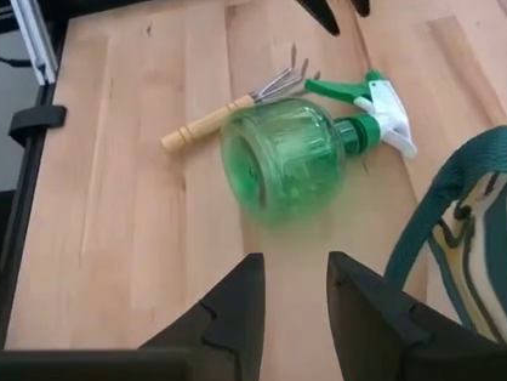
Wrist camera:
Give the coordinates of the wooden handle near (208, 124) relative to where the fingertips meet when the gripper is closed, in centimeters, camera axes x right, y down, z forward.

(-5.8, -8.8, 24.4)

